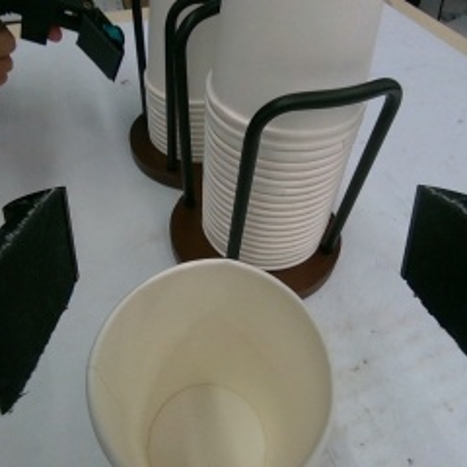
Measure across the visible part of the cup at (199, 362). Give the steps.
True size ≈ 7.2 cm
Edge pixels: (90, 362), (327, 362)
Size in the image = 327 - 90 = 237 px
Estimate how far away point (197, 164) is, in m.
0.297
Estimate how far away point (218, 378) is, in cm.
20.4
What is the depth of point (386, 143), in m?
0.345
